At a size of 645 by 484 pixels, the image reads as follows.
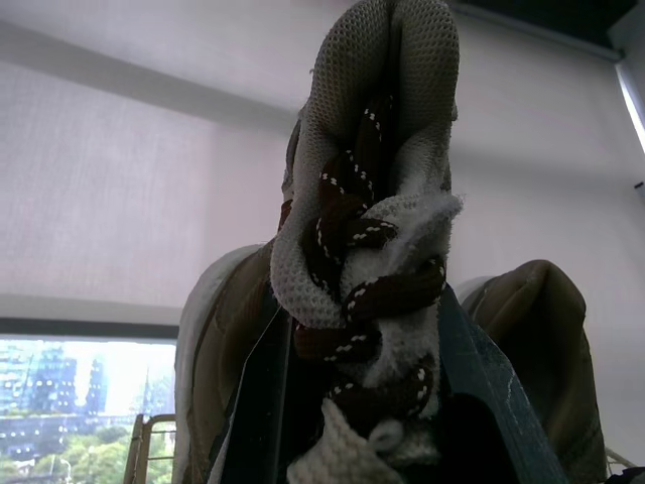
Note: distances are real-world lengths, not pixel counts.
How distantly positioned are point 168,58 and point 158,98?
99 millimetres

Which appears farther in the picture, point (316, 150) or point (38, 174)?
point (38, 174)

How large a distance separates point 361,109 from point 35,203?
78.0 centimetres

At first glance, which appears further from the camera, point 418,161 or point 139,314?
point 139,314

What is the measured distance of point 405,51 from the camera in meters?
0.07

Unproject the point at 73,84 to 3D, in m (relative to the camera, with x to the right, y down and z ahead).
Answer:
(-0.483, -0.303, 0.747)

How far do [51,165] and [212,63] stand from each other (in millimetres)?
391

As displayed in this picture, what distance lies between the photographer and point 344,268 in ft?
0.21

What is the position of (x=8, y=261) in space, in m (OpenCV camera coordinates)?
(-0.511, 0.031, 0.629)

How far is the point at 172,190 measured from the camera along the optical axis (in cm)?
76.4

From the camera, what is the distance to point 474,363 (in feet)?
0.20

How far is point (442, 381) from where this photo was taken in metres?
0.06

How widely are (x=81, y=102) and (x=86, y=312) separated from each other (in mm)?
398

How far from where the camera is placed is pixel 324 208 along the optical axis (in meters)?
0.07

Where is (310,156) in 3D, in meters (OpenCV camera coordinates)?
(-0.003, -0.016, 0.074)

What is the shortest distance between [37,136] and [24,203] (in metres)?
0.13

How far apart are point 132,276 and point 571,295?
0.70 metres

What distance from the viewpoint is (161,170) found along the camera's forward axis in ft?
2.51

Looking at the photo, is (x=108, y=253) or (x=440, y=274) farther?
(x=108, y=253)

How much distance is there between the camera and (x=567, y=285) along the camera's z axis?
14.7cm

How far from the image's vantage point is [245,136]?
2.786 ft
